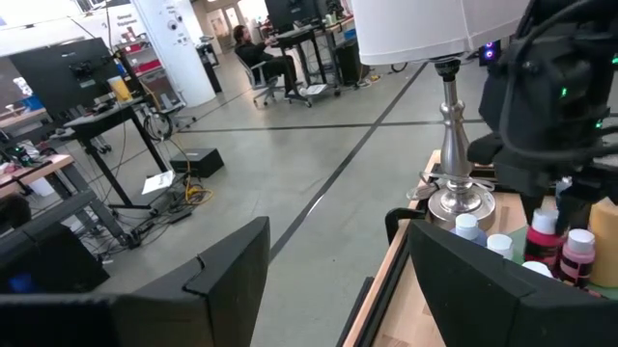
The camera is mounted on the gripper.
[request] If the wrist camera were aimed at the red paint bottle at 544,241, which way should it pan to aim at the lamp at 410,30, right or left?
[reply] left
[request] With y measured upward from the image's bottom edge, which of the lamp or the red paint bottle at 544,241 comes first when sorting by y ascending?
[reply] the red paint bottle
[request] If the photo is trimmed a little at a time from the top, which of the lamp or the red paint bottle at 544,241 gets cut off first?
[reply] the lamp
[request] A tight bounding box around the red paint bottle at 544,241 must grow to also include the lamp. Which side edge has to be pushed outward, the right or left one?
[reply] left
